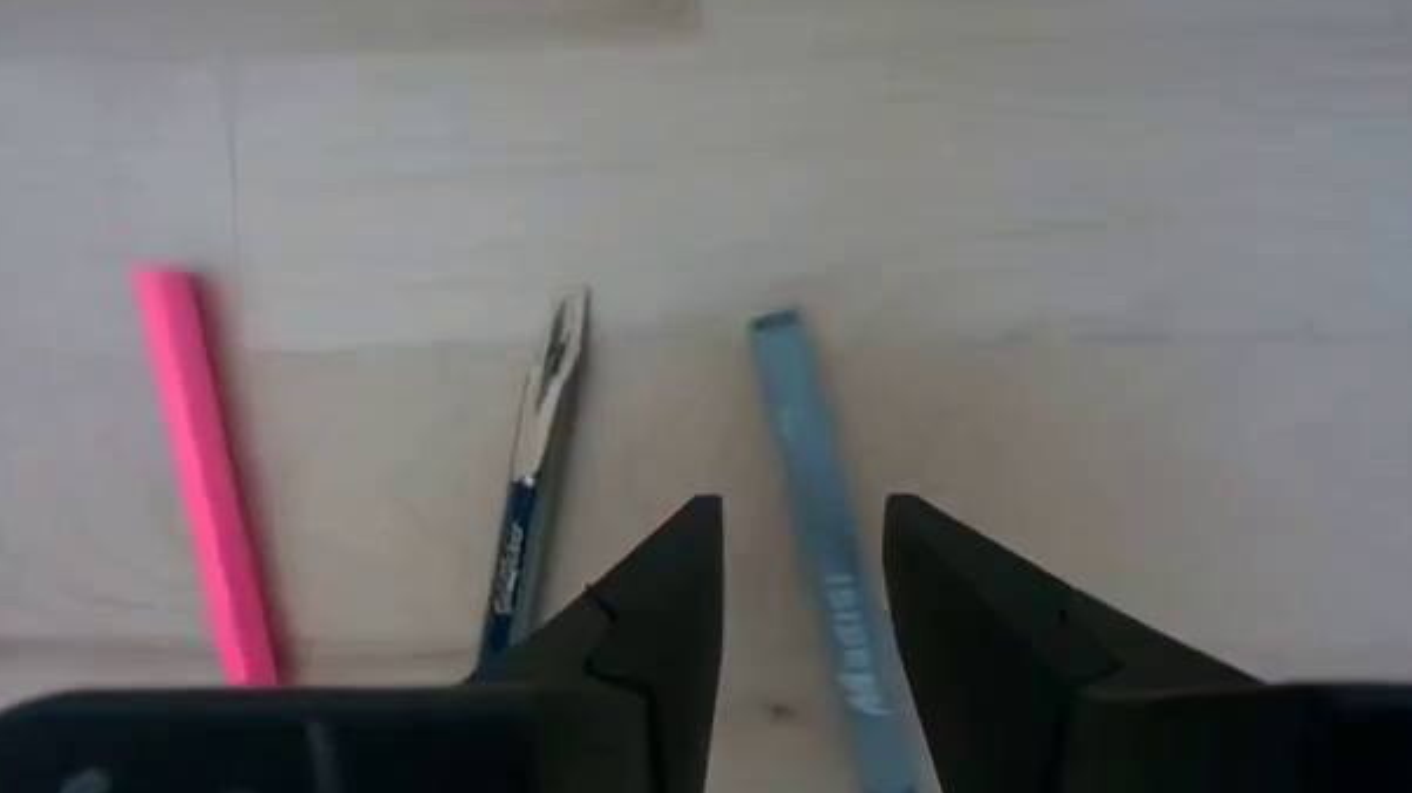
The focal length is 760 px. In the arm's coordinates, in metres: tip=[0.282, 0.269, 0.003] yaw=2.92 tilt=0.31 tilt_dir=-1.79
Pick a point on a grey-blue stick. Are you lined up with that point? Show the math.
Grey-blue stick: pixel (808, 512)
Where the gripper would land: (803, 521)
Gap right in the image ≈ 0.001 m
Gap up in the image ≈ 0.002 m
Image right, in the arm's axes = (cos(yaw), sin(yaw)) = (cos(2.92), sin(2.92)) = (-0.976, 0.220)
Image up, in the arm's axes = (-sin(yaw), cos(yaw)) = (-0.220, -0.976)
Move = gap right × image right + gap up × image up = 0.001 × (-0.976, 0.220) + 0.002 × (-0.220, -0.976) = (-0.001, -0.002) m
New position = tip + move = (0.282, 0.269) + (-0.001, -0.002) = (0.281, 0.267) m
Distance to move = √((-0.001)² + (-0.002)²) = 0.002 m
Lined up (within 0.02 m)? 0.002 < 0.02, so yes
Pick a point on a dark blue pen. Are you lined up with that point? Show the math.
Dark blue pen: pixel (533, 475)
Where the gripper would land: (803, 521)
Gap right in the image ≈ -0.043 m
Gap up in the image ≈ 0.008 m
Image right, in the arm's axes = (cos(yaw), sin(yaw)) = (cos(2.92), sin(2.92)) = (-0.976, 0.220)
Image up, in the arm's axes = (-sin(yaw), cos(yaw)) = (-0.220, -0.976)
Move = gap right × image right + gap up × image up = -0.043 × (-0.976, 0.220) + 0.008 × (-0.220, -0.976) = (0.040, -0.017) m
New position = tip + move = (0.282, 0.269) + (0.040, -0.017) = (0.322, 0.252) m
Distance to move = √(0.040² + (-0.017)²) = 0.043 m
Lined up (within 0.02 m)? 0.043 ≥ 0.02, so no
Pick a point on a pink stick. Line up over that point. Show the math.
Pink stick: pixel (205, 475)
Where the gripper would land: (803, 521)
Gap right in the image ≈ -0.094 m
Gap up in the image ≈ 0.008 m
Image right, in the arm's axes = (cos(yaw), sin(yaw)) = (cos(2.92), sin(2.92)) = (-0.976, 0.220)
Image up, in the arm's axes = (-sin(yaw), cos(yaw)) = (-0.220, -0.976)
Move = gap right × image right + gap up × image up = -0.094 × (-0.976, 0.220) + 0.008 × (-0.220, -0.976) = (0.090, -0.028) m
New position = tip + move = (0.282, 0.269) + (0.090, -0.028) = (0.372, 0.241) m
Distance to move = √(0.090² + (-0.028)²) = 0.094 m
Lined up before moving (within 0.02 m)? 0.094 ≥ 0.02, so no
